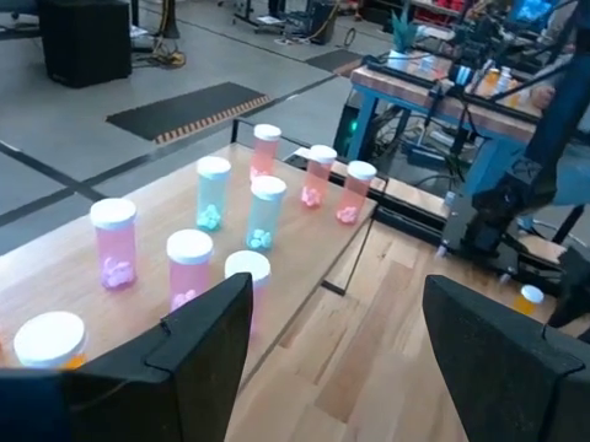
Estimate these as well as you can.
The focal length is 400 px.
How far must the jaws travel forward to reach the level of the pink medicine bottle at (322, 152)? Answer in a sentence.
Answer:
For the fingertips to be even with the pink medicine bottle at (322, 152), the arm must advance 298 millimetres.
